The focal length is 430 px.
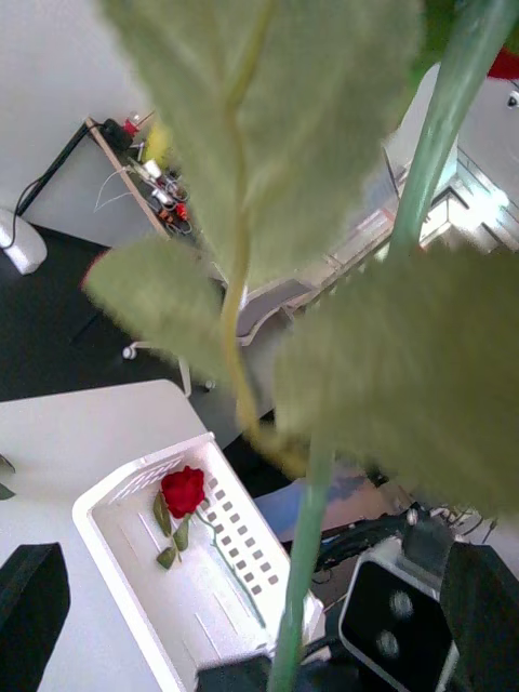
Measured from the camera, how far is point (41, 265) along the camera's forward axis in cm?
219.0

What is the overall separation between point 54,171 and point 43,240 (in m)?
0.432

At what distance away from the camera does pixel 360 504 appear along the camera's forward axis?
3.562 meters

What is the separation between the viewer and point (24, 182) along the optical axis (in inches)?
80.53

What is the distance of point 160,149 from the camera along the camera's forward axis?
7.045 feet

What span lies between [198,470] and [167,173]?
76.29 inches

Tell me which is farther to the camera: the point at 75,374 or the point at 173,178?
the point at 173,178

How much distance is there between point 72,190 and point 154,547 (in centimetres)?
212.3

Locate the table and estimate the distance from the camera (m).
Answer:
[65, 433], 0.702 m

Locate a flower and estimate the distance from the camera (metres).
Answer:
(182, 492), 0.727 metres

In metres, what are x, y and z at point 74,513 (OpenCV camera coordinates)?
(-0.256, 0.233, 0.588)

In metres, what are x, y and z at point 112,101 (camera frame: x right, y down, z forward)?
(-0.673, -1.146, 1.960)

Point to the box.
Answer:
[120, 541]

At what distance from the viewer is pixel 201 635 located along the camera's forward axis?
641 mm

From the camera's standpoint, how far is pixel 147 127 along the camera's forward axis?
2140 millimetres

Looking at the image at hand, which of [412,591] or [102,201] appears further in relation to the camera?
[102,201]

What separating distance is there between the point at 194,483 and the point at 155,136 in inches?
76.24

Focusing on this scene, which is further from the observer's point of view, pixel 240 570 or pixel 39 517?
pixel 240 570

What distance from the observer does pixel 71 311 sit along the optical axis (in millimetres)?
2141

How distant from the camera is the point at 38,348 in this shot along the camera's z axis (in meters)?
1.816
